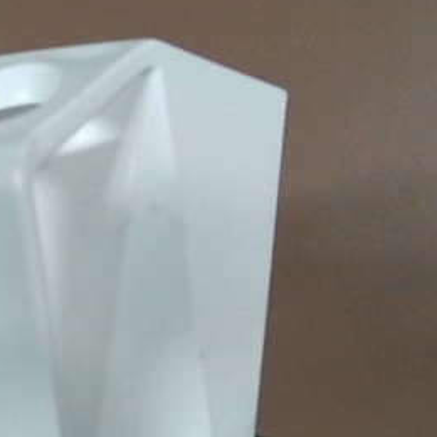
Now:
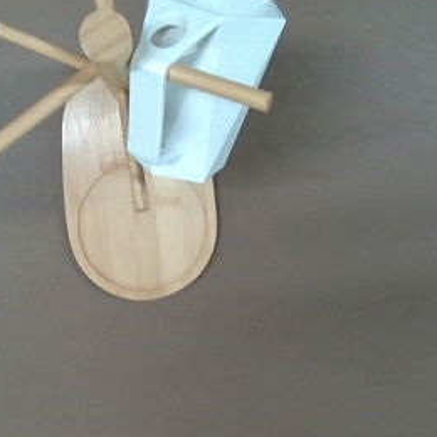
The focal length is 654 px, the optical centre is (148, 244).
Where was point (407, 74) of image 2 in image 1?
[313, 204]
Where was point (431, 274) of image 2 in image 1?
out of view
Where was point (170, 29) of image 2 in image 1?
moved
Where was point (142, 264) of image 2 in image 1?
out of view
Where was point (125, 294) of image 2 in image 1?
out of view
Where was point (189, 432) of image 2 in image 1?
out of view
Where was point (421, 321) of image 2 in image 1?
out of view
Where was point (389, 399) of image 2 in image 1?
out of view
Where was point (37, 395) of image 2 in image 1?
out of view
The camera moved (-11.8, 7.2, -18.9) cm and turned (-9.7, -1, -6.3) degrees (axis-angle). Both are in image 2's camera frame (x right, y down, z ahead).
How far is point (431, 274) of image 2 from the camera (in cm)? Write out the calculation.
Match in image 1: out of view, so can't triangulate
Depth ≈ 61.0 cm
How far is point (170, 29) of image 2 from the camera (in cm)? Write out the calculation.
Match in image 1: it moved, so can't triangulate
Depth ≈ 35.1 cm
